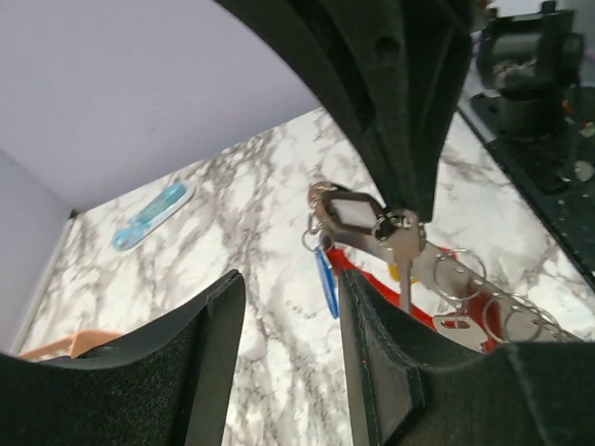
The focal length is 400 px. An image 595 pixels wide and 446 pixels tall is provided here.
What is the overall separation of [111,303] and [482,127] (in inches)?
21.98

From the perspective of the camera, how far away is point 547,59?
0.34m

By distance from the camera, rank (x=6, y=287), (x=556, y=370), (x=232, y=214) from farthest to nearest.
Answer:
(x=6, y=287), (x=232, y=214), (x=556, y=370)

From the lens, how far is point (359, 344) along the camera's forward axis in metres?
0.09

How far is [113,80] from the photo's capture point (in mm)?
673

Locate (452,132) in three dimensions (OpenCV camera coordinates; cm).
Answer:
(20.2, -11.7, 51.4)

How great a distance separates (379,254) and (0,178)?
77.9 centimetres

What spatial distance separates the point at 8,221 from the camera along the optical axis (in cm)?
70.0

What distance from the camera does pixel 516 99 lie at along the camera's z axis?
1.362ft

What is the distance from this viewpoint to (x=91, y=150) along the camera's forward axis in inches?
29.83

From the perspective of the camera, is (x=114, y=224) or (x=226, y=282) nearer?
(x=226, y=282)

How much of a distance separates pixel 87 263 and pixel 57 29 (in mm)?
365

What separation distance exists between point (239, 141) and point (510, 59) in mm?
513

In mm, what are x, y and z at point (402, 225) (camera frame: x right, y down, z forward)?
(44, 1, 165)

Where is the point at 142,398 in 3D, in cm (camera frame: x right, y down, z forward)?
(-2.2, 2.5, 5.7)

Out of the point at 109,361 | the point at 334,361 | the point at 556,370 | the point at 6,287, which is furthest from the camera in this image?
the point at 6,287

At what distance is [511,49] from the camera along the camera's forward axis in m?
0.36

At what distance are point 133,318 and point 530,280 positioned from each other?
473 millimetres

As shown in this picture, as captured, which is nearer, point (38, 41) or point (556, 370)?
point (556, 370)

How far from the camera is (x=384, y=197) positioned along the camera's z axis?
0.17 metres

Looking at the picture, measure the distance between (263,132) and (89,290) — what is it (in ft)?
1.26

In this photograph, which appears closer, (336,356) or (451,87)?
(451,87)

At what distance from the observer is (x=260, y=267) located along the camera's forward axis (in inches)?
19.73
